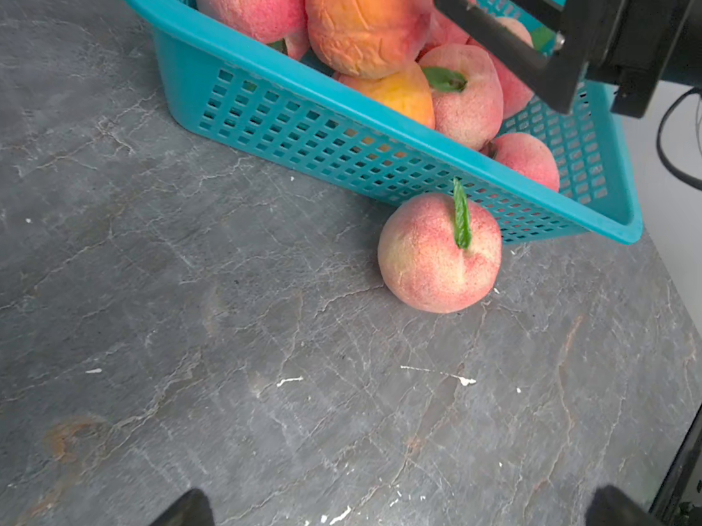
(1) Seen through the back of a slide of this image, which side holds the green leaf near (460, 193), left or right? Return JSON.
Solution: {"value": "left"}
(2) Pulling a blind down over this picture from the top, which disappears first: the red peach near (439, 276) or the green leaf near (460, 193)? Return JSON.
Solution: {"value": "the green leaf"}
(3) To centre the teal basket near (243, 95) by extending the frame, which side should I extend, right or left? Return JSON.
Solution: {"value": "left"}
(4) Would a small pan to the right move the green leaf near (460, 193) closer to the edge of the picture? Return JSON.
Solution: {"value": "no"}
